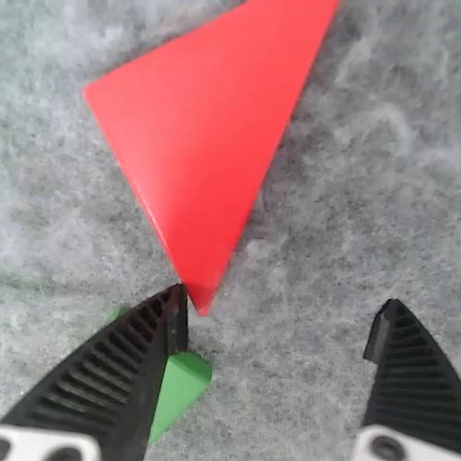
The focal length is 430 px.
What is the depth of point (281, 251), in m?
0.13
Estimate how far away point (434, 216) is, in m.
0.12
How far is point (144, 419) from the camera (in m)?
0.09
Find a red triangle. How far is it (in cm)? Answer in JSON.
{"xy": [192, 115], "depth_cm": 10.6}
